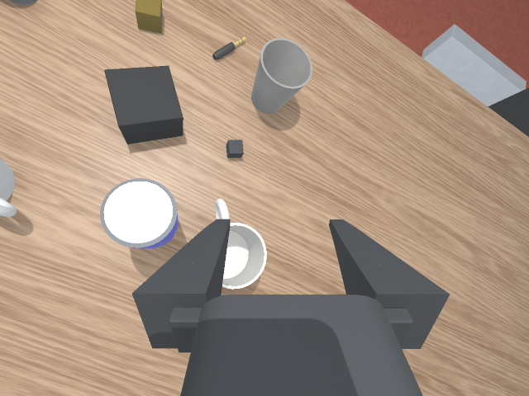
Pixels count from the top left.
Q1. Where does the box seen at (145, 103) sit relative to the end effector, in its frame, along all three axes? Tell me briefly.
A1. 15.8 centimetres left, 3.2 centimetres up and 20.8 centimetres forward, relative to the hand.

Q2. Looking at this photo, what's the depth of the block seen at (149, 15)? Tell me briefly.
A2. 37.7 centimetres.

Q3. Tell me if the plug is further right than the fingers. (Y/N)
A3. N

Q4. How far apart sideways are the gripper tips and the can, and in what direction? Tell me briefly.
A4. 12.4 centimetres left to line up with the can.

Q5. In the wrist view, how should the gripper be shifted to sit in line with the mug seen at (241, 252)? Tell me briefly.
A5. About 4.3 centimetres left and 16.7 centimetres down.

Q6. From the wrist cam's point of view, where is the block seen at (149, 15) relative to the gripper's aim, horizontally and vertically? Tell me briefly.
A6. Move 17.6 centimetres left and 13.2 centimetres up to align with the block seen at (149, 15).

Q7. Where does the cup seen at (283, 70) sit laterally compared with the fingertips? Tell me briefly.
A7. 2.1 centimetres right, more or less.

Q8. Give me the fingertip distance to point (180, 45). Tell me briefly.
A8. About 39.1 centimetres straight-line.

